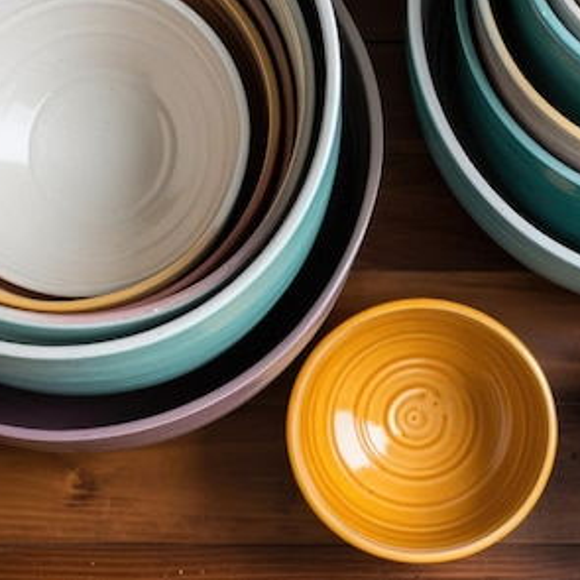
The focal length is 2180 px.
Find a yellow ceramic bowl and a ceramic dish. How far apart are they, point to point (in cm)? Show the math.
Yellow ceramic bowl: pixel (421, 431), depth ≈ 126.2 cm
Ceramic dish: pixel (142, 404), depth ≈ 119.1 cm
Difference across the image ≈ 15.7 cm
Depth difference = 126.2 - 119.1 = 7.1 cm
Distance = sqrt(difference across the image^2 + depth difference^2) = sqrt(15.7^2 + 7.1^2) = 17.2 cm
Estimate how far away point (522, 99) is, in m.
1.154
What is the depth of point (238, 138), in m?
1.188
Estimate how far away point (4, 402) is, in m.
1.186
